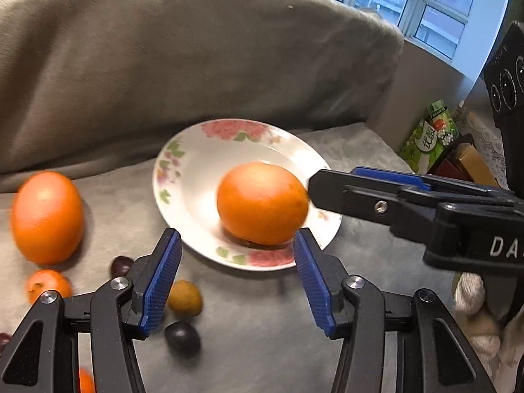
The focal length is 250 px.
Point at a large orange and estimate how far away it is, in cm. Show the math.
Pixel: (262, 202)
Edge pixels: (217, 192), (306, 214)
Apparent size = sqrt((306 - 217)**2 + (214 - 192)**2) = 92 px
Actual size ~ 6.5 cm
Distance from the camera = focal length * actual size / apparent size = 250 * 6.5 / 92 = 17.7 cm
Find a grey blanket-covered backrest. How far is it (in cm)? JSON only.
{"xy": [74, 66], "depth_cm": 16.0}
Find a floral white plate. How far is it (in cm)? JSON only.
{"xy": [191, 164], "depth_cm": 24.7}
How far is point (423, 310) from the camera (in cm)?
5.2
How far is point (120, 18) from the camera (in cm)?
15.3
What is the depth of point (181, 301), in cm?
15.0
